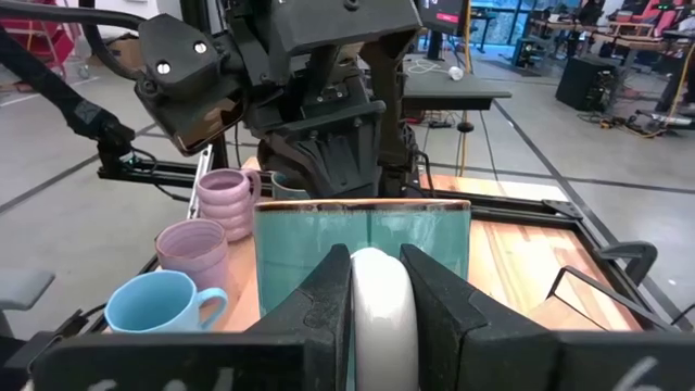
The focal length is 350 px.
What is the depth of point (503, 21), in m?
5.41
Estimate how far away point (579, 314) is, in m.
0.32
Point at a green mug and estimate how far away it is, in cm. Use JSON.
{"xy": [300, 227], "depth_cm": 12.3}
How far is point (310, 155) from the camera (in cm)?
18.6
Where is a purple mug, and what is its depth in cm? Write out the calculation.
Position in the image: (228, 200)
Edges: (228, 168), (228, 240)
Apparent size = 240 - 168 = 72 px
Physical size ≈ 12.4 cm
Distance = focal length × physical size / apparent size = 350 × 12.4 / 72 = 60.3 cm
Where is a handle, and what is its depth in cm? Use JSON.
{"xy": [211, 293], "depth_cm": 40.1}
